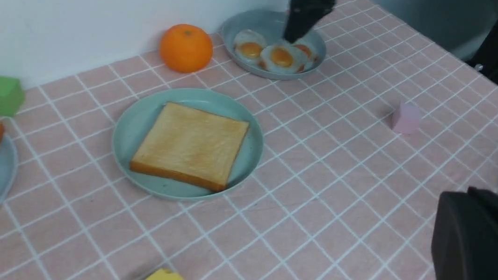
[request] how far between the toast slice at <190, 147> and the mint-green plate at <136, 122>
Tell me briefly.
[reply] My estimate is 10.7 cm.
